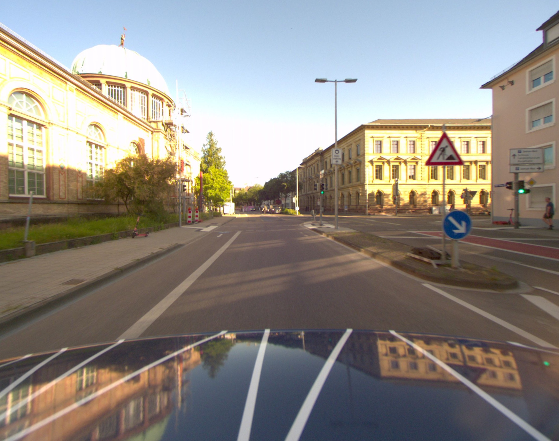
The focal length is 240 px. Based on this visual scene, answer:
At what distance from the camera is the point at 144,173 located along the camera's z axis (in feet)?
49.4

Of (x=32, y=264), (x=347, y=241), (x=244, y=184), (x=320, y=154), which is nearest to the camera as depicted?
(x=32, y=264)

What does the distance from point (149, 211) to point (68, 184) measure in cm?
529

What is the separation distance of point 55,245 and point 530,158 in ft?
81.6

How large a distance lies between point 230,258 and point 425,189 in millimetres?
47533

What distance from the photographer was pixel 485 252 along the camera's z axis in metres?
8.54

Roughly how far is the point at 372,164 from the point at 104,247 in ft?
145

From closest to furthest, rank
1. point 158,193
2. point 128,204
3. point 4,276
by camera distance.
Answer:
point 4,276
point 158,193
point 128,204

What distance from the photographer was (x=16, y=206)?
11572 millimetres

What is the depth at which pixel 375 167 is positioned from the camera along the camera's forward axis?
44795 millimetres

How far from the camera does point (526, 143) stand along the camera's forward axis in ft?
57.1

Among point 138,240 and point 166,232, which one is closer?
point 138,240

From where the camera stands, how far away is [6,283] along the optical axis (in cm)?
498

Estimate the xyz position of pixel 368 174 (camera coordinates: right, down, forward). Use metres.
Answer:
(16.02, -8.38, 44.51)

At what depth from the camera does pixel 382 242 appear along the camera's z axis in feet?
31.1

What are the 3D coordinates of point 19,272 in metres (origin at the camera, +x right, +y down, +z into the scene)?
(-6.46, 1.29, 5.78)

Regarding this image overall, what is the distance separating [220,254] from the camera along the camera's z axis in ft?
28.4

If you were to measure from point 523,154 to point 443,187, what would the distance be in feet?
111

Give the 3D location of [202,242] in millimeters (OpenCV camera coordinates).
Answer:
(-3795, 1084, 11855)

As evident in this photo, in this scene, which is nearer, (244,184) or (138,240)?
(138,240)

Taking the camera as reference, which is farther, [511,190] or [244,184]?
[244,184]

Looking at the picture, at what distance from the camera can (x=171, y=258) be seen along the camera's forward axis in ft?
27.2

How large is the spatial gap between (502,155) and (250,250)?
2160 centimetres
